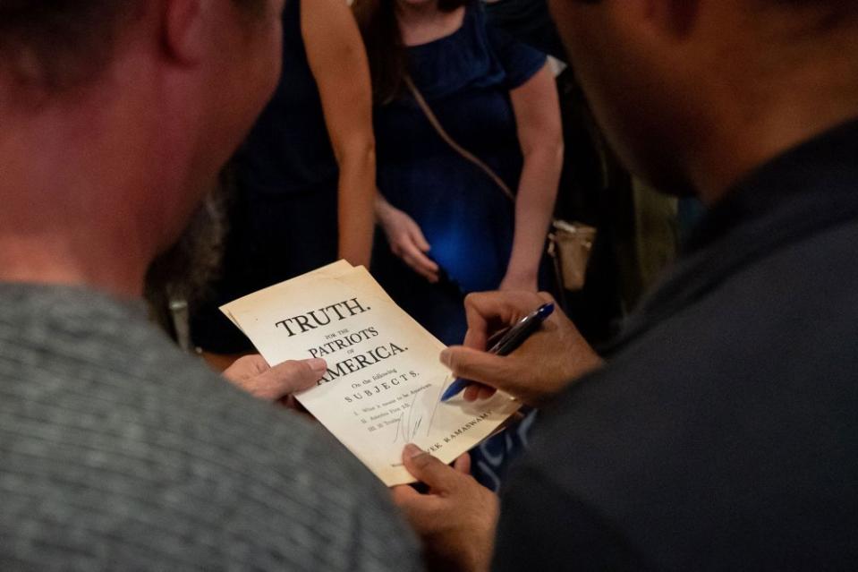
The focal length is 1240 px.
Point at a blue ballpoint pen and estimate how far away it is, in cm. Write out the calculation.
Location: (507, 343)
Edge pixels: (441, 400), (553, 304)
Span in pixels = √((553 − 441)² + (400 − 304)²) = 148 px
True span ≈ 14.7 cm
Depth = focal length × true span / span in pixels = 1240 × 14.7 / 148 = 123.2 cm
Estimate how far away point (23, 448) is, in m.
0.727
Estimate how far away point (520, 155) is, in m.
1.715
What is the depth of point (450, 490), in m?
1.096
